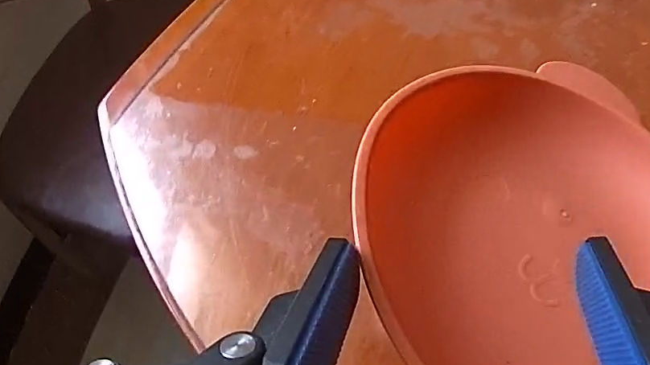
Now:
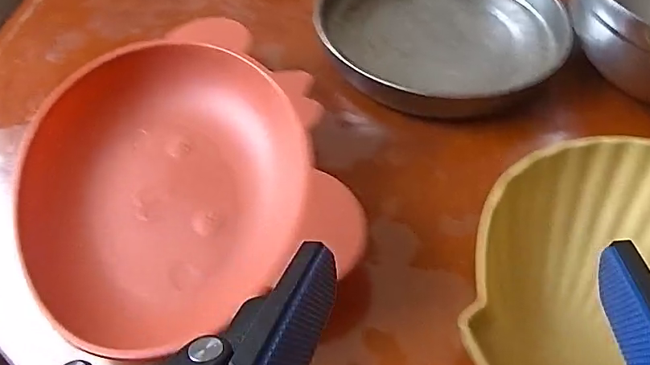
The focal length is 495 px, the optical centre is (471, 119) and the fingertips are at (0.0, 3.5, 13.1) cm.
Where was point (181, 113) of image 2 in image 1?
[558, 168]
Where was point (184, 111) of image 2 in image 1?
[562, 166]
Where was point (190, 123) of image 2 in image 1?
[569, 183]
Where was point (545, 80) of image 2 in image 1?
out of view
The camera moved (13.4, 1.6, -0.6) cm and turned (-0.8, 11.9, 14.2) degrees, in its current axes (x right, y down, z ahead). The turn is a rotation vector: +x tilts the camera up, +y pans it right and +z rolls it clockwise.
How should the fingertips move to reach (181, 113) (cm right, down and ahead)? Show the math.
Same point in image 1: (558, 168)
Lens distortion: too large to triangulate
Depth ≈ 20.5 cm
Right of the camera ≈ -13.7 cm
Down from the camera ≈ -0.3 cm
Offset = (right, down, depth) - fingertips = (-13.7, -0.3, 20.5) - (0.0, 3.5, 13.1) = (-13.7, -3.8, 7.4) cm
If I closed now, would that point be between the fingertips? no
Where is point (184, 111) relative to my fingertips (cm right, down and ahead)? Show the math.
Same point in image 1: (562, 166)
Lens distortion: too large to triangulate
Depth ≈ 20.6 cm
Right of the camera ≈ -13.6 cm
Down from the camera ≈ -0.4 cm
Offset = (right, down, depth) - fingertips = (-13.6, -0.4, 20.6) - (0.0, 3.5, 13.1) = (-13.6, -3.9, 7.5) cm
If I closed now, would that point be between the fingertips? no
